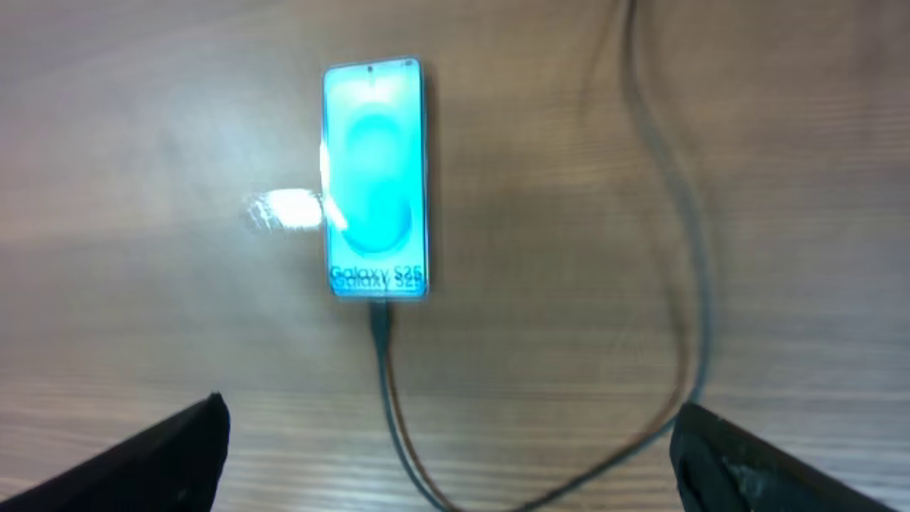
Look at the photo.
To center the gripper on the phone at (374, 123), go left or right? Answer: Going by the photo, left.
Given the gripper's current pointing direction, how far ahead of the fingertips is the phone? Answer: 24.3 centimeters in the pointing direction.
The phone - up or down from the tool axis in the wrist image? Answer: Direction: up.
